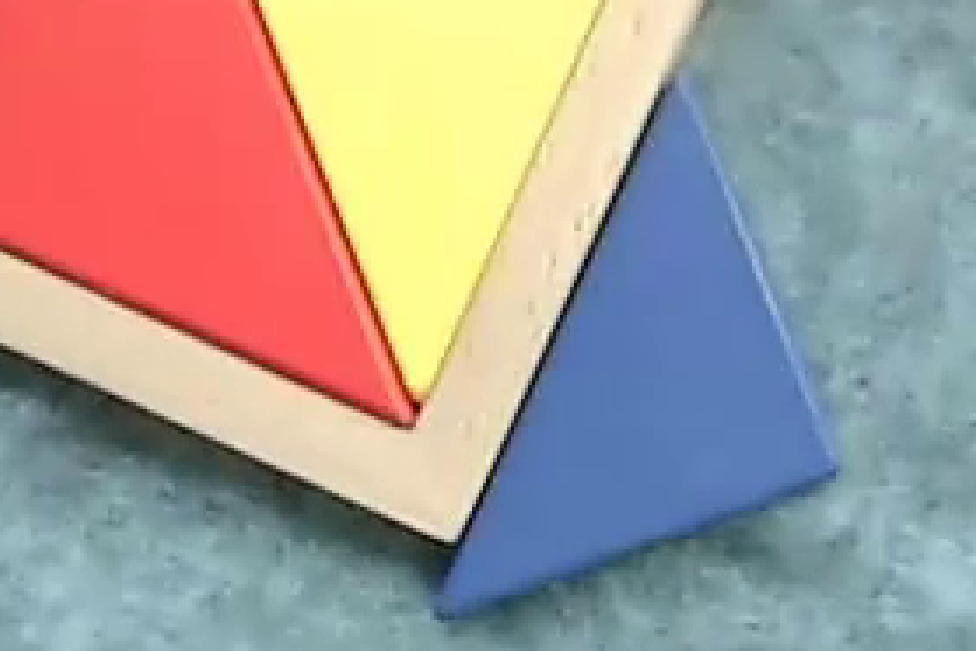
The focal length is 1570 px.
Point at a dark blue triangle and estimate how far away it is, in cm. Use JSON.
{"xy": [645, 376], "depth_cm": 17.5}
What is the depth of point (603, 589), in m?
0.182
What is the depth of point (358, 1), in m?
0.175
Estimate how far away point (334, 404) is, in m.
0.176
